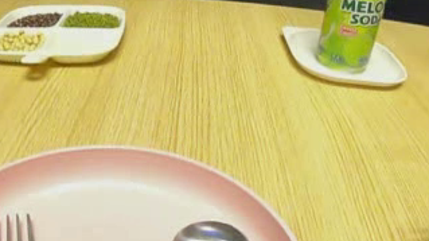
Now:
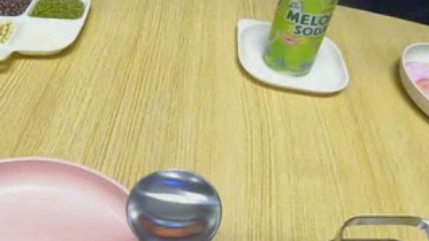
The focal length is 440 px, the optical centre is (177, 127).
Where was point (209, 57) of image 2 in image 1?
[262, 59]
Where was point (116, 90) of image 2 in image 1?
[172, 90]
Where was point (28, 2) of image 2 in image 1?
[57, 17]
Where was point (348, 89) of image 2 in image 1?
[409, 81]
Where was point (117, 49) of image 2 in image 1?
[162, 55]
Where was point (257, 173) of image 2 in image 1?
[348, 160]
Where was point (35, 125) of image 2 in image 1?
[86, 125]
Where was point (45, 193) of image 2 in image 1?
[112, 190]
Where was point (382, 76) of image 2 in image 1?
out of view
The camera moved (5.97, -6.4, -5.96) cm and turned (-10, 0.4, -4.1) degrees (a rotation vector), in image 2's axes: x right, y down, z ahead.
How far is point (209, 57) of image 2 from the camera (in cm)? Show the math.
Match in image 1: (262, 59)
Lens distortion: too large to triangulate
Estimated depth ≈ 51.2 cm
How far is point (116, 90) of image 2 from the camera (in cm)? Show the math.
Match in image 1: (172, 90)
Lens distortion: too large to triangulate
Estimated depth ≈ 44.4 cm
